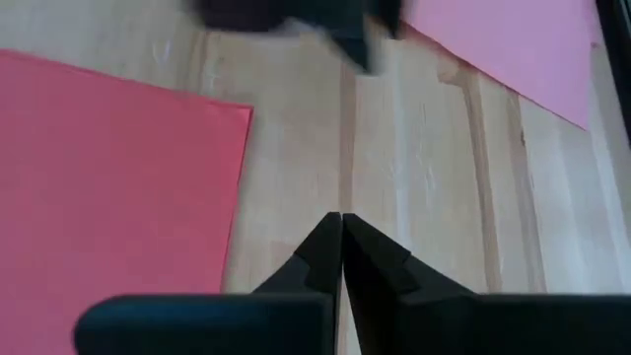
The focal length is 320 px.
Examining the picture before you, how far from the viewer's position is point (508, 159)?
0.274m

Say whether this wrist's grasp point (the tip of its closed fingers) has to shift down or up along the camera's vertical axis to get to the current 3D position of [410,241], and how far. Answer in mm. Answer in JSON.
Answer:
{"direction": "down", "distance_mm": 26}

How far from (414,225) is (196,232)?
0.483 ft

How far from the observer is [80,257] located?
16.5 centimetres

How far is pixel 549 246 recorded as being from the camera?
0.264 meters

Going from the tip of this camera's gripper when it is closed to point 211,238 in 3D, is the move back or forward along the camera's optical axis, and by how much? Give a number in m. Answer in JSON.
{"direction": "forward", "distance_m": 0.077}

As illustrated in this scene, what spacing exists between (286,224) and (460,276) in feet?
0.441

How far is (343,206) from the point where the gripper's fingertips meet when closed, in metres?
0.108

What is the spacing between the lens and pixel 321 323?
0.118 feet

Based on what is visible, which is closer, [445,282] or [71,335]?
[445,282]

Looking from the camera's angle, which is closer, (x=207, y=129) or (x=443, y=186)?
(x=207, y=129)

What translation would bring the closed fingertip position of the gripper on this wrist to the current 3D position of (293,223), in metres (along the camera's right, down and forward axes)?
(-0.023, 0.010, 0.095)

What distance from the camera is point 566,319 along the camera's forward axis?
0.035 metres

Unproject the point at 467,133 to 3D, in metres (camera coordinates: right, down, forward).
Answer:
(0.129, -0.038, 0.267)

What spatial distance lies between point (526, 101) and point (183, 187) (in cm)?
30.9

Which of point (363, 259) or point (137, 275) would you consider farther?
point (137, 275)

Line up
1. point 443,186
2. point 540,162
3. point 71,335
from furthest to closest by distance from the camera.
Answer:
point 540,162
point 443,186
point 71,335

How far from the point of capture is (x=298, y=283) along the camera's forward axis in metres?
0.062

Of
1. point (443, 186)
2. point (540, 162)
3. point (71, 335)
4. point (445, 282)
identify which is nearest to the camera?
point (445, 282)

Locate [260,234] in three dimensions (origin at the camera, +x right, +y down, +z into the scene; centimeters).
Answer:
(-3.2, 3.4, 19.6)

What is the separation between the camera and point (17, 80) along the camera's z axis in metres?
0.176

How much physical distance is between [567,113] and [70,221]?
1.359 feet

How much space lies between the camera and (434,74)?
0.272 m

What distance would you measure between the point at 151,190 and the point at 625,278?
38.8 cm

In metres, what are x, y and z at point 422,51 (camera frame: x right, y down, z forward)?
(0.094, -0.109, 0.275)

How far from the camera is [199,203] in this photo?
189mm

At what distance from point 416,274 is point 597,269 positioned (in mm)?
311
